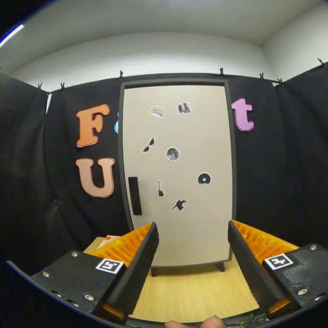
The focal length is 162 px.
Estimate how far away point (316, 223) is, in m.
0.74
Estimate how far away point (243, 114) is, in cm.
103.4
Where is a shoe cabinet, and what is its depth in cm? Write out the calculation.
Pixel: (177, 170)
Endpoints: (123, 172), (236, 172)
Apparent size = 236 - 123 = 113 px
Real size: about 32.0 cm
Distance = focal length * real size / apparent size = 162 * 32.0 / 113 = 45.9 cm
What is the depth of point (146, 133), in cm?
42.9
